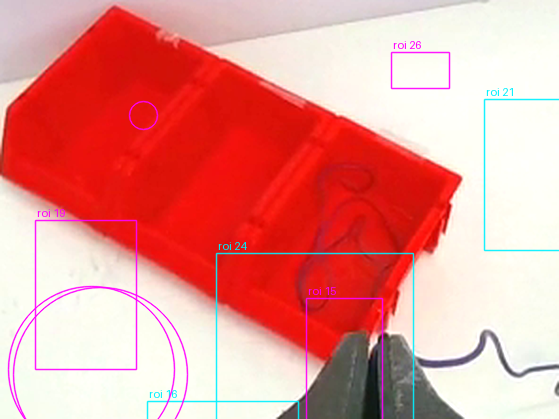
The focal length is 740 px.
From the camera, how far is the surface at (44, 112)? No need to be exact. 685 millimetres
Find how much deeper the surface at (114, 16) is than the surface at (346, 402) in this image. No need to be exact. 603 millimetres
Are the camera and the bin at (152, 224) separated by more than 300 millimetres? yes
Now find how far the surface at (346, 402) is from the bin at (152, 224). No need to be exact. 573 millimetres
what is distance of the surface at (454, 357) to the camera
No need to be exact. 592 millimetres
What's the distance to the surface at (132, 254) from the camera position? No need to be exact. 667 millimetres
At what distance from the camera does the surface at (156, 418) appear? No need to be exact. 589 millimetres
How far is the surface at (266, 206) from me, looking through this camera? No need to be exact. 590 millimetres
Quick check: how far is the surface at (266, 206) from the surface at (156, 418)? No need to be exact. 188 millimetres
